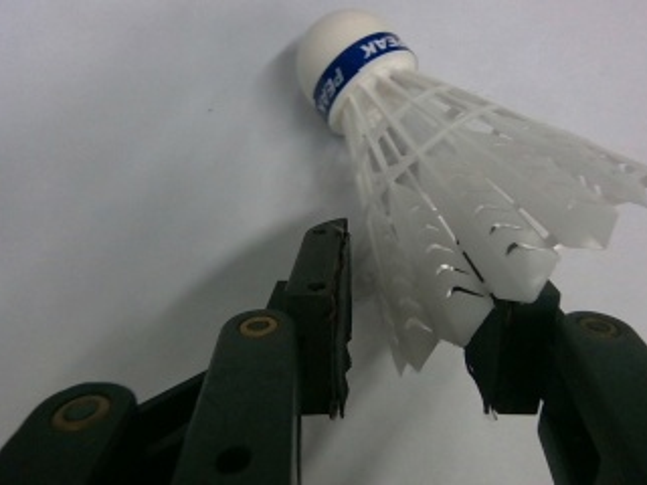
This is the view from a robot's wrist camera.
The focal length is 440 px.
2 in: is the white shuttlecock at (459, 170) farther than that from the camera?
Yes
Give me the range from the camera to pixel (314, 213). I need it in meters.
0.115 m
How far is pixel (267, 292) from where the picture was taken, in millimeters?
112 mm
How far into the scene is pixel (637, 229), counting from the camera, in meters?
0.126 m
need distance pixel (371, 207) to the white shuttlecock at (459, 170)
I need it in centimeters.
1.8 cm
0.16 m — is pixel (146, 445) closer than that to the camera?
Yes
